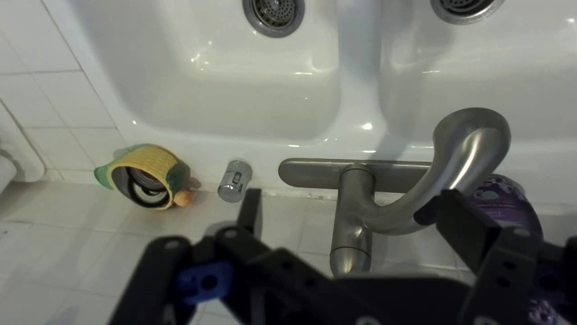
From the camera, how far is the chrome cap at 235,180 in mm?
523
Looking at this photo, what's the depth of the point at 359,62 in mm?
447
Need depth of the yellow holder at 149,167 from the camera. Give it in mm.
530
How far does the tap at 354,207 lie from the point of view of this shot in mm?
420
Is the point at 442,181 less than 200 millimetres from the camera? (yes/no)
No
